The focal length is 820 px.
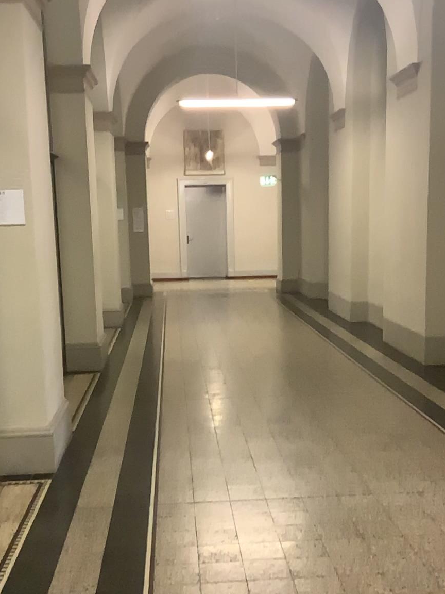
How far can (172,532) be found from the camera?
4042 millimetres

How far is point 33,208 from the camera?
4.96 meters

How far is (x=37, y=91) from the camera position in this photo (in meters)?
4.96

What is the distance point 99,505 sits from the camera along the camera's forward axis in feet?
14.6

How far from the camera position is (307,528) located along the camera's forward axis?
13.2ft

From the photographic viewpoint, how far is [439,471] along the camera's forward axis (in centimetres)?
483

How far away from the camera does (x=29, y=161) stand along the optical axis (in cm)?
493

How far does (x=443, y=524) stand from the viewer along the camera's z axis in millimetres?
4009
